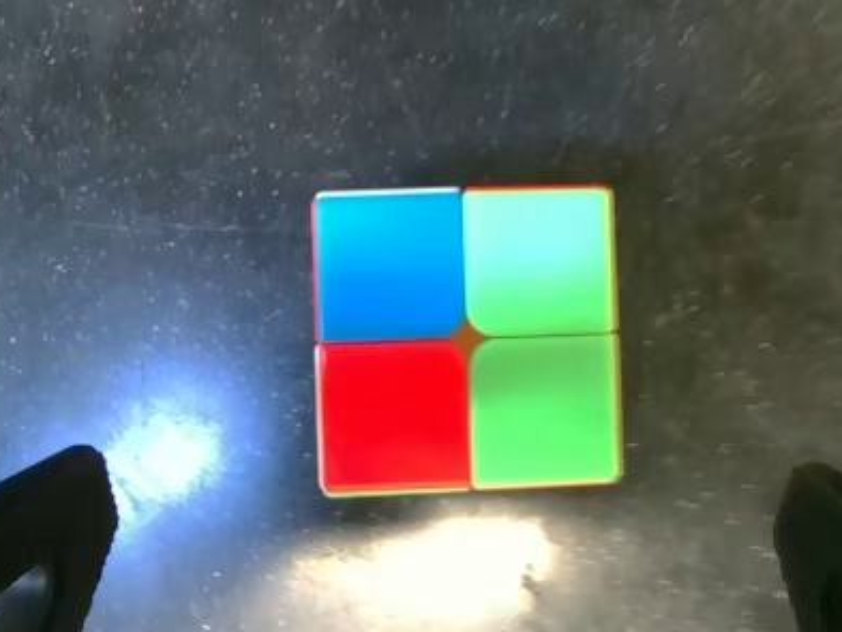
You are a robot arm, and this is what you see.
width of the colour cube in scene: 4.8 centimetres
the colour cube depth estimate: 11.3 centimetres
